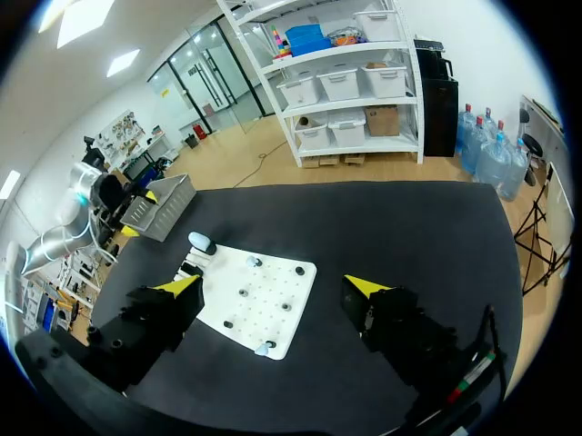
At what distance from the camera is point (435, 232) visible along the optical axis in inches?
9.32

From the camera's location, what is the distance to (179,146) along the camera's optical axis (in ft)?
14.074

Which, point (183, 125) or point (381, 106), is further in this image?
point (183, 125)

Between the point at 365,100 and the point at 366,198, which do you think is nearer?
the point at 366,198

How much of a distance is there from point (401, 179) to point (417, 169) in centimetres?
20.3

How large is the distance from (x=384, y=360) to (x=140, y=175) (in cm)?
439.2

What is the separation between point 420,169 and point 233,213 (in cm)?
151.6

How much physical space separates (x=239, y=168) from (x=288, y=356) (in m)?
2.319

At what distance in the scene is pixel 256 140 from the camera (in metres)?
2.776

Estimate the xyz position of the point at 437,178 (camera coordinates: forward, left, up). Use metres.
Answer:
(1.099, -1.226, 0.261)

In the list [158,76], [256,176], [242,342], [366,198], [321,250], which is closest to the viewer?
[242,342]

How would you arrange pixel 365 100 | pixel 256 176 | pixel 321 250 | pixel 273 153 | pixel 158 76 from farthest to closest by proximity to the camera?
pixel 158 76 > pixel 273 153 > pixel 256 176 > pixel 365 100 > pixel 321 250

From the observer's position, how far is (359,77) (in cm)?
112.4

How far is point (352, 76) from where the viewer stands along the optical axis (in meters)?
0.993

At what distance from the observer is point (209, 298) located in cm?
31.3

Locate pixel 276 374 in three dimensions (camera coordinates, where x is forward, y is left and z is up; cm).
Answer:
(19.2, 0.3, -22.2)

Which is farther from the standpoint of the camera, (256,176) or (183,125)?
(183,125)

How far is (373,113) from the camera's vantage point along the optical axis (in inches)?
49.93

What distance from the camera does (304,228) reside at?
13.85 inches

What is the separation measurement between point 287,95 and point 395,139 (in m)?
0.961

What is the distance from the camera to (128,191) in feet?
1.213

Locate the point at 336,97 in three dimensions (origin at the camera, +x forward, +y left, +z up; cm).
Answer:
(119.6, -41.7, 84.6)

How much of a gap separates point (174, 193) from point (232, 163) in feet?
6.887
